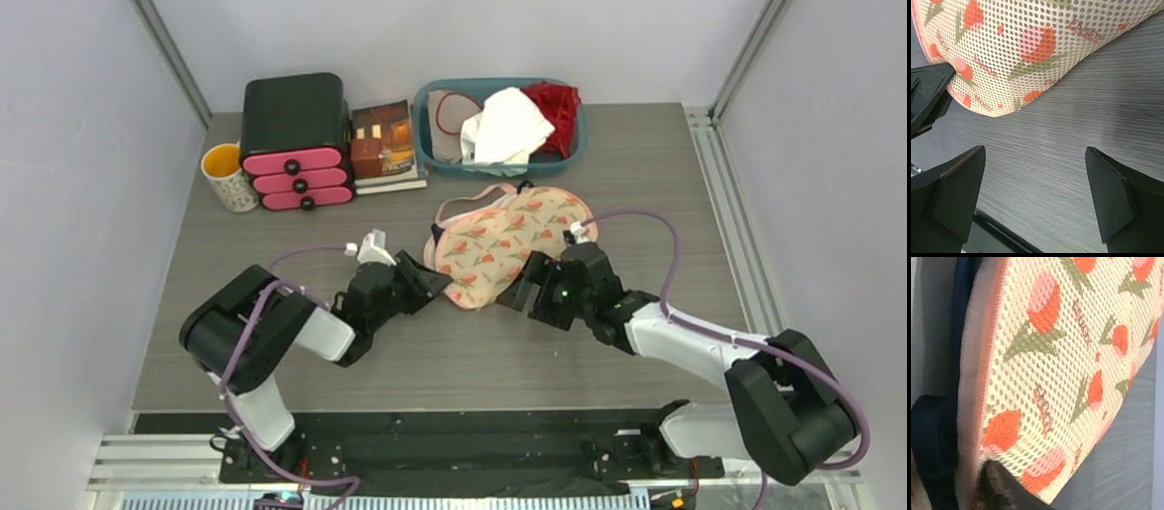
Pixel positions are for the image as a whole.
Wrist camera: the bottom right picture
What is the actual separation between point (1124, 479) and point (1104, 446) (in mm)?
95

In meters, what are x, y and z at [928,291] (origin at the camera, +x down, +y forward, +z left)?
(-0.032, 0.142, 0.038)

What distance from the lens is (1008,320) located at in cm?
13.5

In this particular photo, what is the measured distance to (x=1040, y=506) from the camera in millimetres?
99

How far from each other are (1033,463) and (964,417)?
0.141 feet

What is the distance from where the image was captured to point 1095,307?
19.7 centimetres

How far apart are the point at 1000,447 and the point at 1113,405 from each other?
0.11 meters

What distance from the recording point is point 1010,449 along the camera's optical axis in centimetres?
14.5

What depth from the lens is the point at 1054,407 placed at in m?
0.17

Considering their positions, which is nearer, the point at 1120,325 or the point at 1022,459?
the point at 1022,459

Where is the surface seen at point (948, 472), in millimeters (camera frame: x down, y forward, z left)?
(29, 133, 29)

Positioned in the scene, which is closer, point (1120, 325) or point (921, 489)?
point (921, 489)

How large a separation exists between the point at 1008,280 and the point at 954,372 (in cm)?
3.4

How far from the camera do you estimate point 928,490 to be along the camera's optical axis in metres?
0.14

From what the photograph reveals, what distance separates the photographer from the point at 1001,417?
13.7 centimetres

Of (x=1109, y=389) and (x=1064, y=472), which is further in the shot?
(x=1109, y=389)

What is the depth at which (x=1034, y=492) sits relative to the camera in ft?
0.55

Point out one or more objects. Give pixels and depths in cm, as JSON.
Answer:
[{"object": "bra", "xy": [935, 441], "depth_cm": 12.8}, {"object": "laundry bag", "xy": [1072, 320], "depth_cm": 17.7}]
